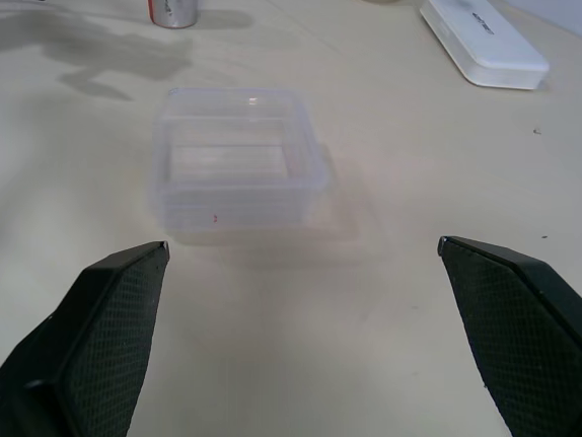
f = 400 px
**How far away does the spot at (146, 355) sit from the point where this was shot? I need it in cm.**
8.4 centimetres.

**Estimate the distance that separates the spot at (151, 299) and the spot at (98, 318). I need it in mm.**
26 millimetres.

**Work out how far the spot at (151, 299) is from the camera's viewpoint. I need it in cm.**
8.9 centimetres.

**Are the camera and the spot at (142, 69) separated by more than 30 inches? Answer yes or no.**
No.

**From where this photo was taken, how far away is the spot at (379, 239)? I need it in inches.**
9.8 inches.

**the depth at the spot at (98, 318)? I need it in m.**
0.063 metres.

